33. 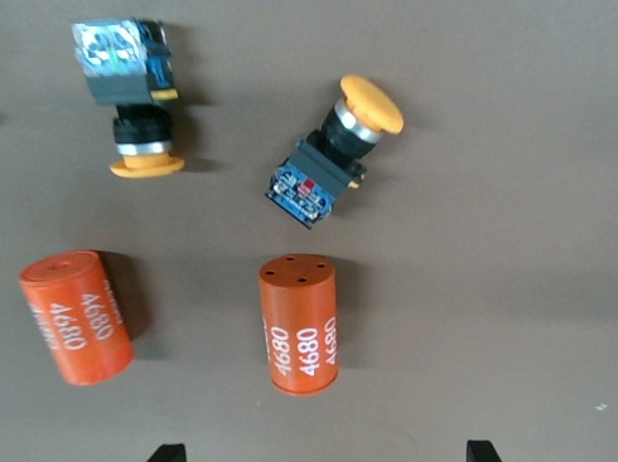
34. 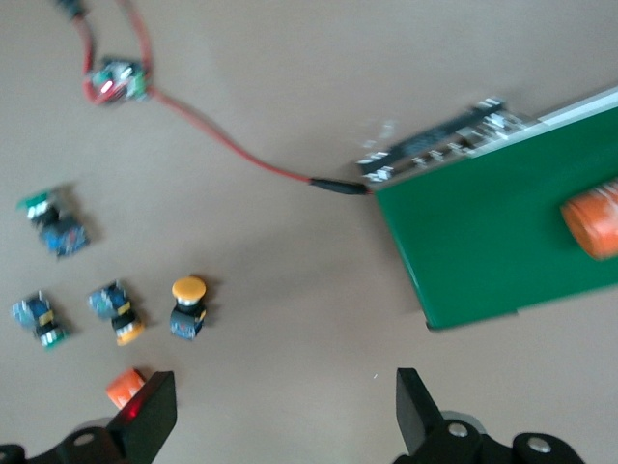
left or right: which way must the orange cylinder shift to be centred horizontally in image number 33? right
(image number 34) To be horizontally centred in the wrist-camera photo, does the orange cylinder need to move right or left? left
